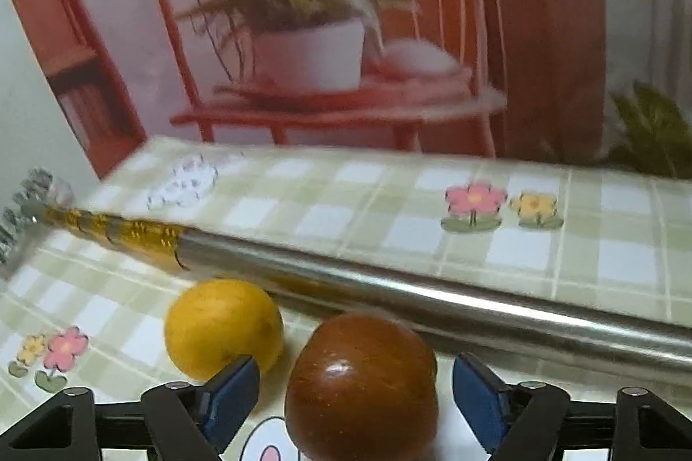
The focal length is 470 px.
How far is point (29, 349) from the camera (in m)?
0.287
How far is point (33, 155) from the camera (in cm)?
106.4
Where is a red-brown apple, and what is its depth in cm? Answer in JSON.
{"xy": [362, 392], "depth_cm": 15.7}
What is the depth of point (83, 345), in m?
0.280
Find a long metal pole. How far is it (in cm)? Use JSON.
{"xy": [503, 310], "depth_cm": 20.3}
